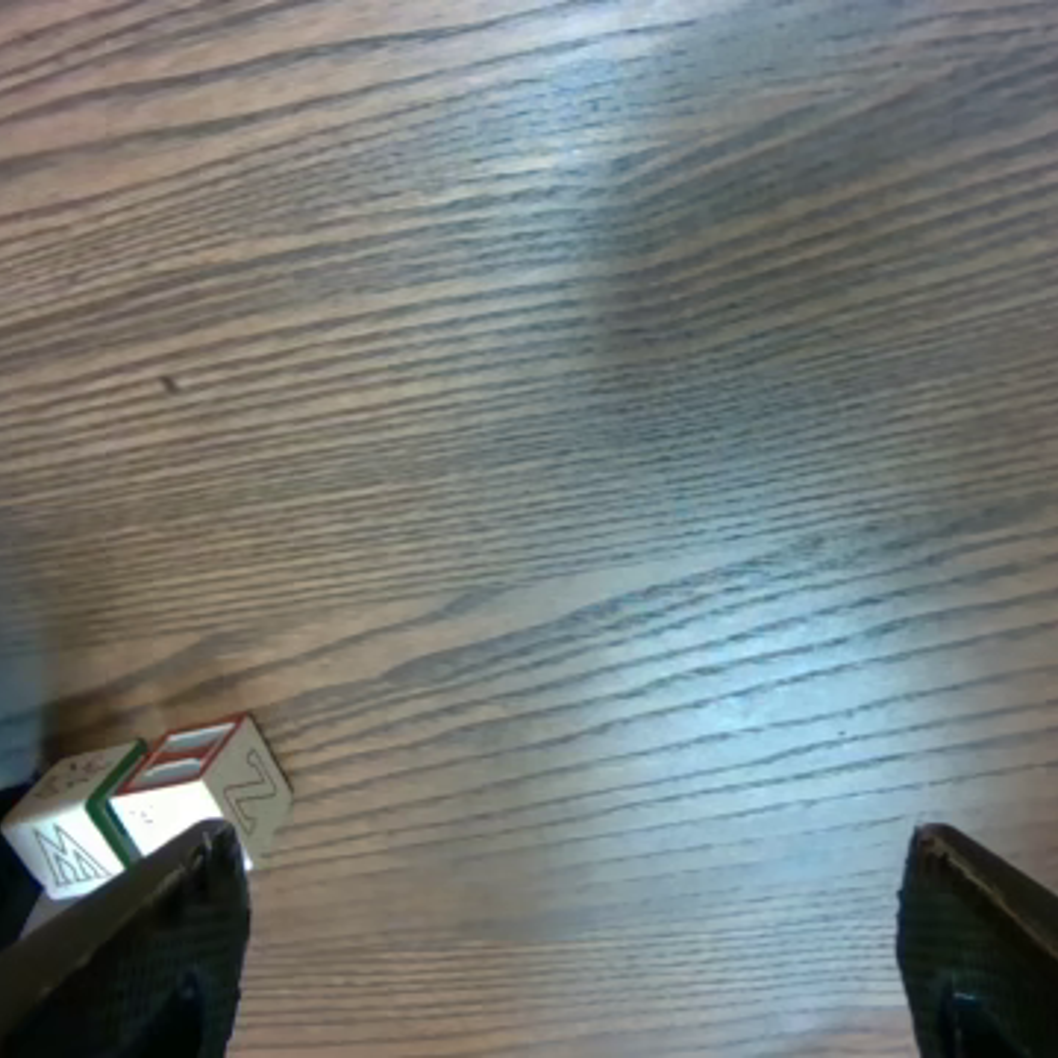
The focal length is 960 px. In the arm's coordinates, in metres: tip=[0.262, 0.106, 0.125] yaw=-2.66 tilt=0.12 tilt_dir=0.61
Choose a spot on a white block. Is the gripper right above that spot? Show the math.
White block: at (207, 777)
Where the gripper would land: (644, 427)
Offset right in the picture ≈ -0.107 m
Offset up in the picture ≈ -0.092 m
Picture right, in the arm's axes = (cos(yaw), sin(yaw)) = (cos(-2.66), sin(-2.66)) = (-0.886, -0.463)
Picture up, in the arm's axes = (-sin(yaw), cos(yaw)) = (0.463, -0.886)
Move = offset right × picture right + offset up × picture up = -0.107 × (-0.886, -0.463) + (-0.092) × (0.463, -0.886) = (0.052, 0.131) m
New position = tip + move = (0.262, 0.106) + (0.052, 0.131) = (0.314, 0.237) m
Length of the move = √(0.052² + 0.131²) = 0.141 m
Lined up (within 0.02 m)? 0.141 ≥ 0.02, so no
